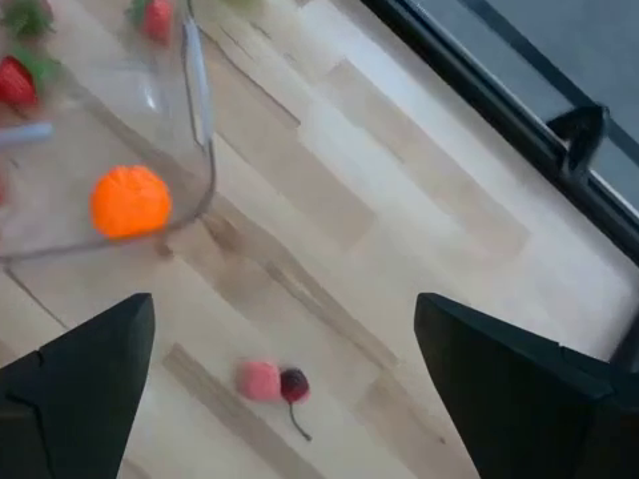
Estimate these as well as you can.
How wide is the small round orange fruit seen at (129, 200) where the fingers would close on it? 5.0 cm
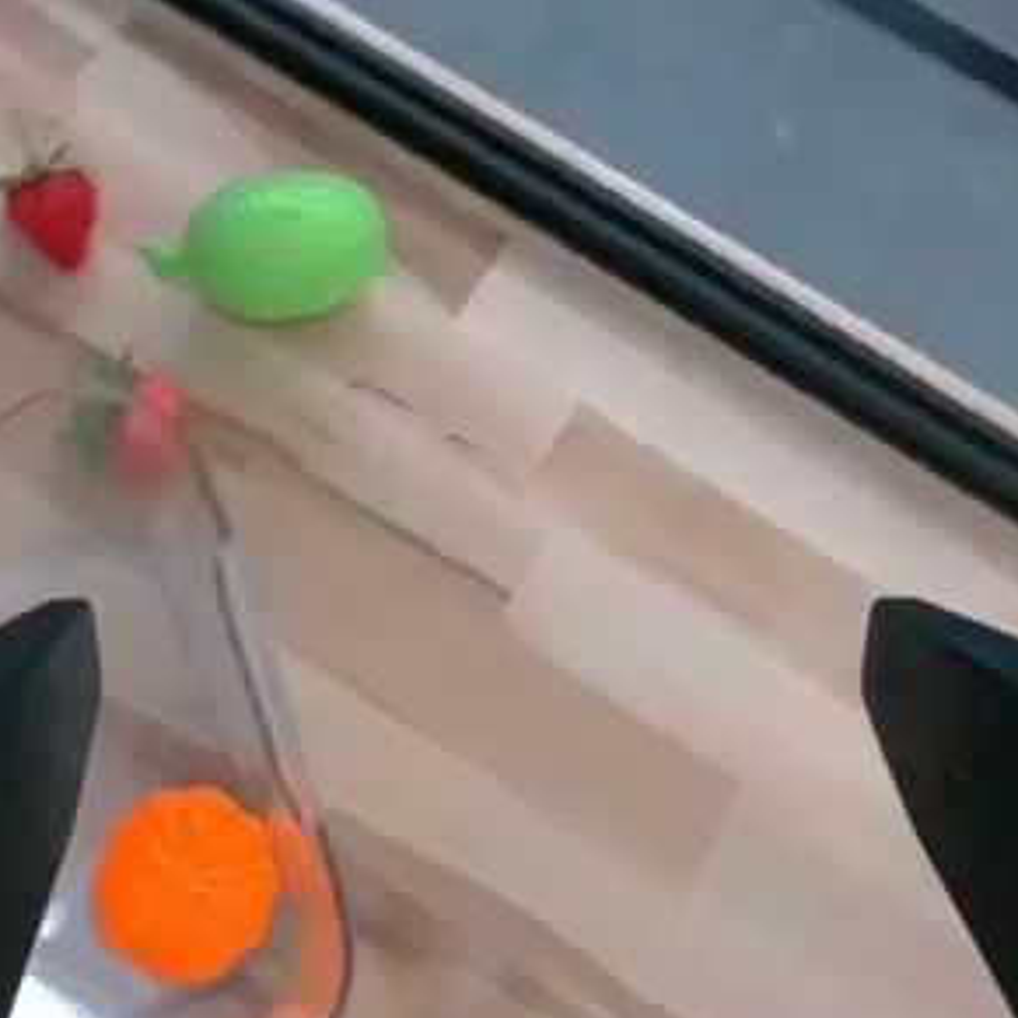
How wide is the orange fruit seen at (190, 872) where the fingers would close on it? 5.0 cm
